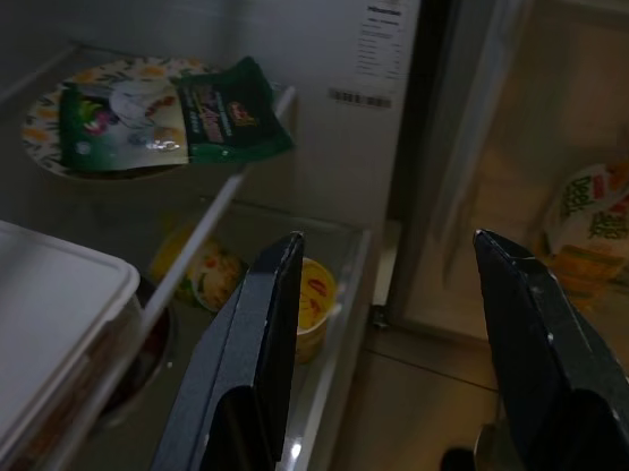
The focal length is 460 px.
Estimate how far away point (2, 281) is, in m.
0.232
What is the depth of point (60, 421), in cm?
22.2
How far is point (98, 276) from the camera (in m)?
0.242
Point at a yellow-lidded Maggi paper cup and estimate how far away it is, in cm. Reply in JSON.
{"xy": [319, 289], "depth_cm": 44.3}
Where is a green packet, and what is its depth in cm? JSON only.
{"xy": [215, 117], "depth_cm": 40.2}
